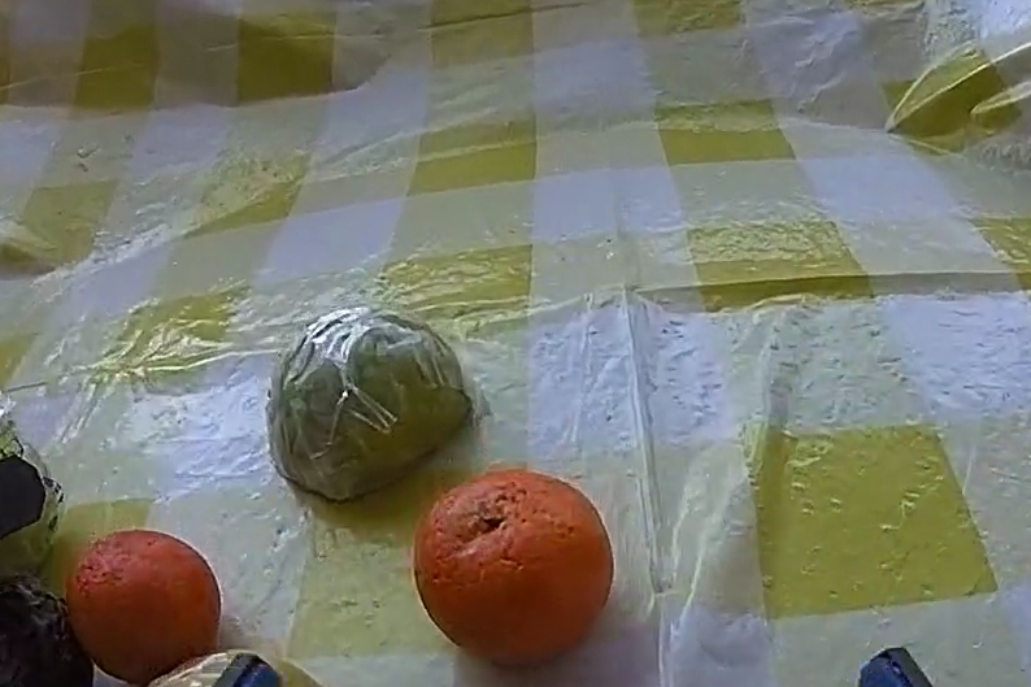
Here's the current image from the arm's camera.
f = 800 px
Query: Which direction, left or right from the camera's perspective, does the small wrapped green half-ball located at (369, 404) travel if someone pushes it directly away from the dark purple ball located at (27, 660)?
Result: Right
Query: Sorting the dark purple ball located at (27, 660) and the small wrapped green half-ball located at (369, 404) by pixel row counted from the top, smallest first, which ends up first in the list: the small wrapped green half-ball located at (369, 404) or the dark purple ball located at (27, 660)?
Result: The small wrapped green half-ball
Query: To widen the gap between the dark purple ball located at (27, 660) and the small wrapped green half-ball located at (369, 404), which way in the picture should the dark purple ball located at (27, 660) be slid, right or left?
Result: Left
